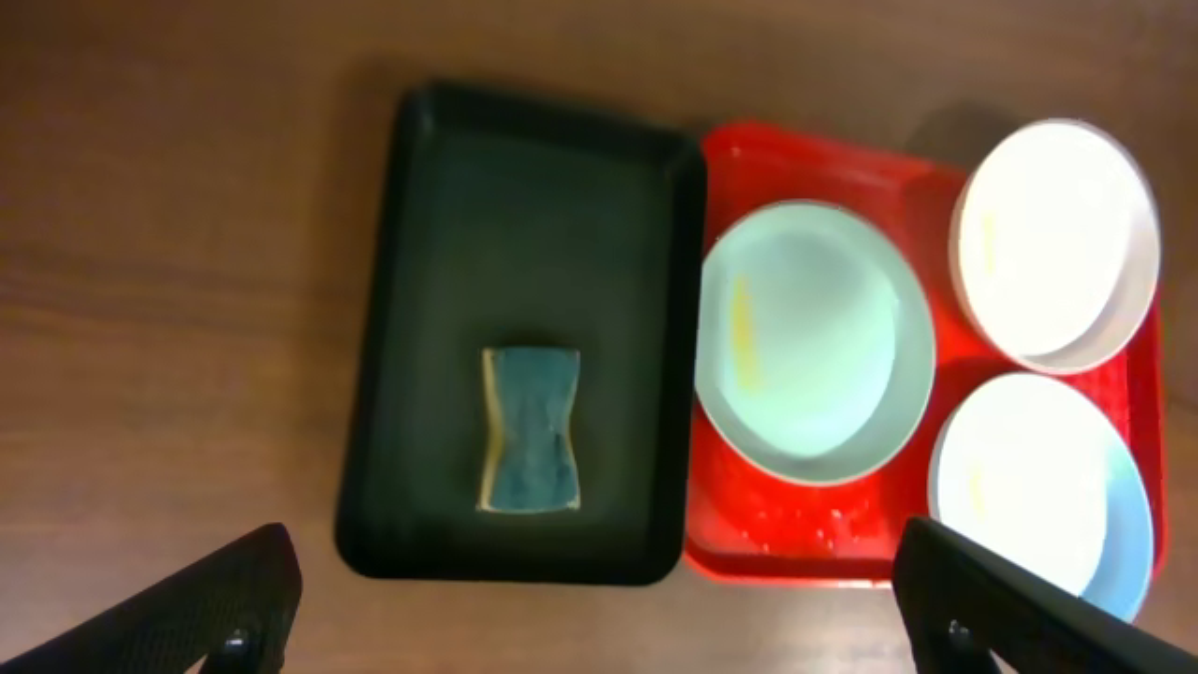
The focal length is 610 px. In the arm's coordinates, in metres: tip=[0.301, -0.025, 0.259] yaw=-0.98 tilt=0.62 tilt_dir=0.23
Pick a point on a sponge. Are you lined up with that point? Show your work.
Sponge: pixel (530, 429)
Going straight down, the gripper lands at: (482, 448)
Error right in the image ≈ 0.024 m
Error up in the image ≈ 0.013 m
Image right, in the arm's axes = (cos(yaw), sin(yaw)) = (cos(-0.98), sin(-0.98)) = (0.557, -0.830)
Image up, in the arm's axes = (-sin(yaw), cos(yaw)) = (0.830, 0.557)
Move = error right × image right + error up × image up = 0.024 × (0.557, -0.830) + 0.013 × (0.830, 0.557) = (0.024, -0.013) m
Goal = tip + move = (0.301, -0.025) + (0.024, -0.013) = (0.325, -0.038) m
Distance to move = √(0.024² + (-0.013)²) = 0.027 m
Lined up (within 0.02 m)? 0.027 ≥ 0.02, so no
